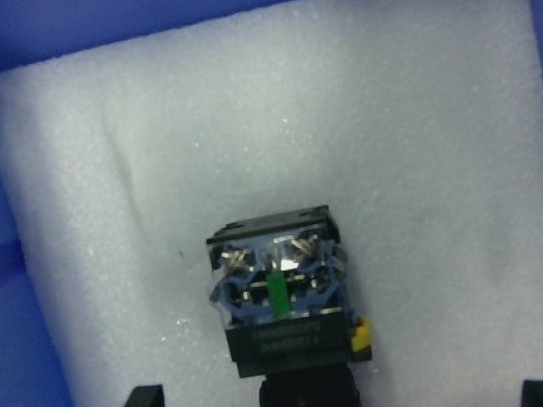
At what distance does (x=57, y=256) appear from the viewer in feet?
0.624

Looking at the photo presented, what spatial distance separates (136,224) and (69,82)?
0.049 metres

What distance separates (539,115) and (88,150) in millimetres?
142

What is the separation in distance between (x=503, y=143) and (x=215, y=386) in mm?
121

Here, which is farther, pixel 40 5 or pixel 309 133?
pixel 309 133

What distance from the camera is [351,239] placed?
0.185 metres

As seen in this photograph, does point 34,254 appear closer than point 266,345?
No

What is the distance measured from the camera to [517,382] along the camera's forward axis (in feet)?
0.616

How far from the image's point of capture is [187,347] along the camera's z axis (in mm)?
192

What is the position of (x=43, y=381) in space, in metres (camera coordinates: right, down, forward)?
(-0.071, 0.056, 0.186)

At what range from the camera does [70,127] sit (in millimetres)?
185

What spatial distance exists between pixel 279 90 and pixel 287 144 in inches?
0.67

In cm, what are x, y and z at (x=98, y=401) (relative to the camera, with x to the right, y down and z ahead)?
(-5.7, 6.5, 19.4)

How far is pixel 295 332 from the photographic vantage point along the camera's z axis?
0.156 metres

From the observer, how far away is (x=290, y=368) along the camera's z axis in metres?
0.159

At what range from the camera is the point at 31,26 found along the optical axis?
0.168 metres

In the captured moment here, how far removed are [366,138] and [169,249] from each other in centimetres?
7.2

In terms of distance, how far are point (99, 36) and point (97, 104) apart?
0.82 inches

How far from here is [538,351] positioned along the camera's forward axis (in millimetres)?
186

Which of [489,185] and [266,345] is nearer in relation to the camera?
[266,345]

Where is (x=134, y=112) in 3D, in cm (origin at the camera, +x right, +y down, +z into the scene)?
(-4.3, -2.9, 18.4)
